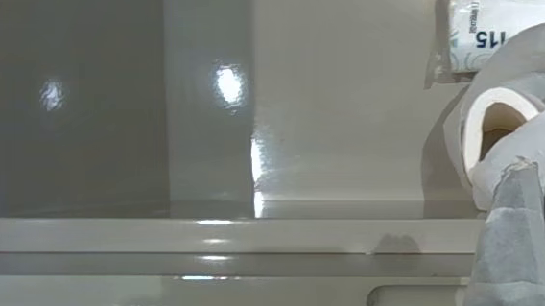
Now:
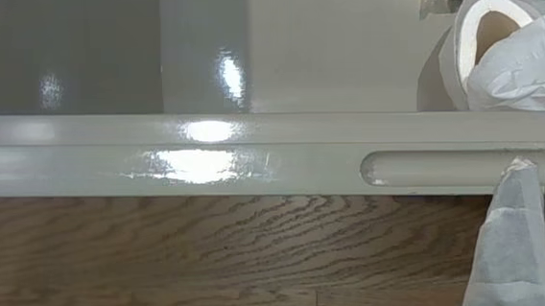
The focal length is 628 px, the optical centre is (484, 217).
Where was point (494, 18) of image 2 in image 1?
[500, 109]
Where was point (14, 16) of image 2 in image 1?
[23, 111]
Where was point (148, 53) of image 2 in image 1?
[154, 124]
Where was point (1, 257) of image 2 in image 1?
hidden
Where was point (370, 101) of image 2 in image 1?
[375, 170]
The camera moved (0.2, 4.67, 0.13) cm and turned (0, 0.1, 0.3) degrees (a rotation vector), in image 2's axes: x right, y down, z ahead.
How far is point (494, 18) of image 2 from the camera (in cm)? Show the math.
Match in image 1: (500, 109)
Lens distortion: small
Without the rotation = (500, 109) rotated by (0, -0.1, -0.3) degrees = (498, 109)
Disparity in y = 109 - 18 = 91 px
Pixels from centre = 109 - 217 = -108 px
Depth = (focal length × move down - pixels from centre × move ahead) / disparity = (628 × 4.67 - (-108) × 0.13) / 91 = (2932.76 - (-14.04)) / 91 = 2946.8 / 91 = 32.4 cm
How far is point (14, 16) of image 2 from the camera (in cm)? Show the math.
Match in image 1: (23, 111)
Lens distortion: too large to triangulate
Estimated depth ≈ 30.2 cm
